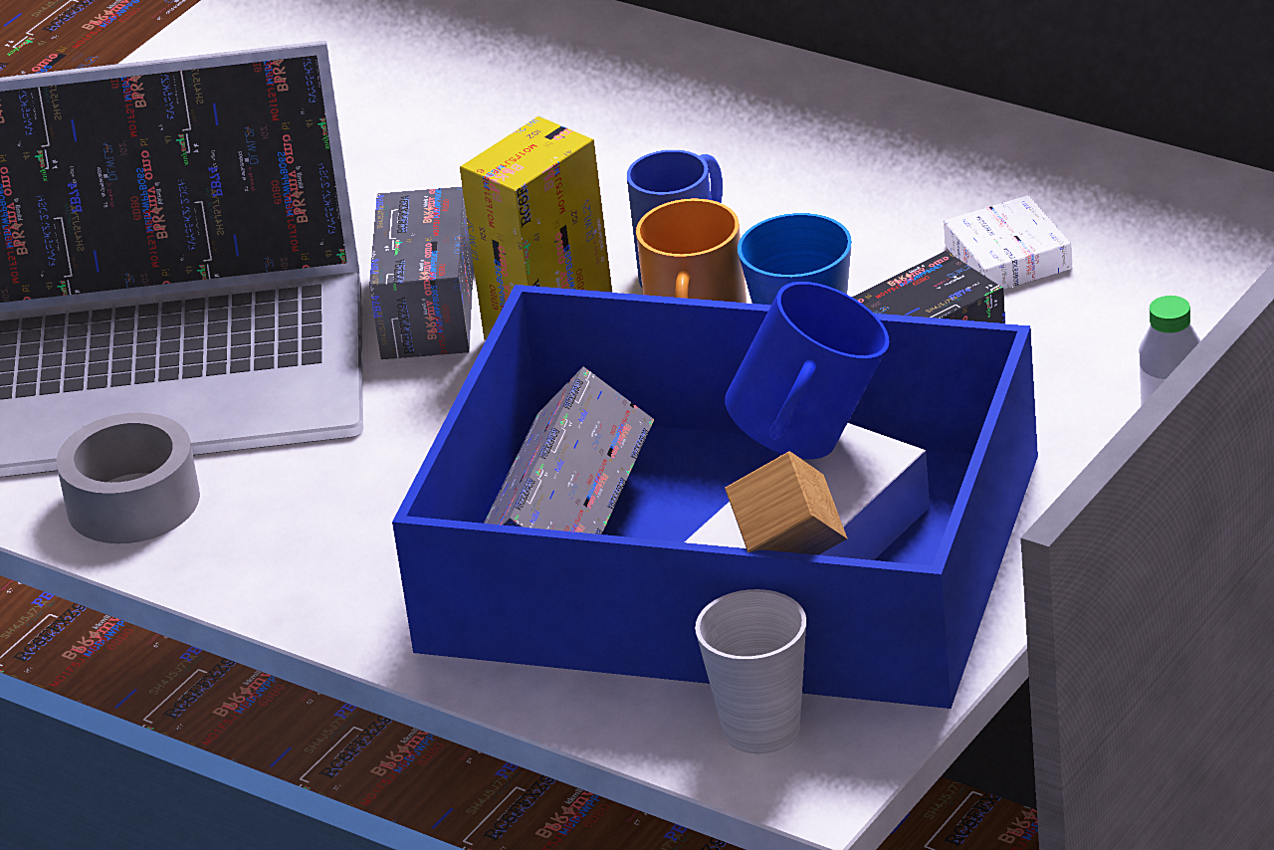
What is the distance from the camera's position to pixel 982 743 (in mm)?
4286

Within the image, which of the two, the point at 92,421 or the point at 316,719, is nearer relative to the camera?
the point at 92,421

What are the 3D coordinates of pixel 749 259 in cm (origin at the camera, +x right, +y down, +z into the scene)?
(8.8, -12.9, 353.7)

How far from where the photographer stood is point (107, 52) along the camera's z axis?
18.384 feet

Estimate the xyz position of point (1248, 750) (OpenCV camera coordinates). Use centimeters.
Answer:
(42.3, 22.6, 314.7)

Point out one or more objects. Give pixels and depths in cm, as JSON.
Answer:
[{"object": "cube", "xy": [785, 509], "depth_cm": 315.6}]

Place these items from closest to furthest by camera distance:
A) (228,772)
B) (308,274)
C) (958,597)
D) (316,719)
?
1. (228,772)
2. (958,597)
3. (308,274)
4. (316,719)

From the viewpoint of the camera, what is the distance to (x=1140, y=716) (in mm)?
2971

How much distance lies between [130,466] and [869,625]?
26.00 inches

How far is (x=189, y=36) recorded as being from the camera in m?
4.05

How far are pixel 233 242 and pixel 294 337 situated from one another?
4.30 inches

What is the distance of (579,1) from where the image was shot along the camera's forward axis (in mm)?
4030

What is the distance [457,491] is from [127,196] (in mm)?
479

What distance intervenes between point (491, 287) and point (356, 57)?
1.601 feet

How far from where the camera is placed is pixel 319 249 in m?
3.68

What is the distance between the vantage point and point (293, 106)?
3629 mm

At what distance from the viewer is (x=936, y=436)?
11.236 feet

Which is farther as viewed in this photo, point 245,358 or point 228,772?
point 245,358
